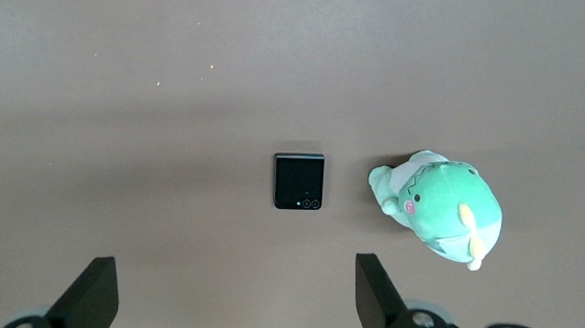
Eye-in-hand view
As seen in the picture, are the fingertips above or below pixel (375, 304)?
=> The fingertips appear above pixel (375, 304) in the picture.
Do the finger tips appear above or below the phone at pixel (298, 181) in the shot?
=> In the shot, the finger tips are below the phone at pixel (298, 181).
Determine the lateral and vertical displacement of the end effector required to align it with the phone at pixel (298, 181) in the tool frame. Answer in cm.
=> Go 6.7 centimetres right and 8.6 centimetres down.
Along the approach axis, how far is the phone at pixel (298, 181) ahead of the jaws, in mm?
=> 423 millimetres forward.
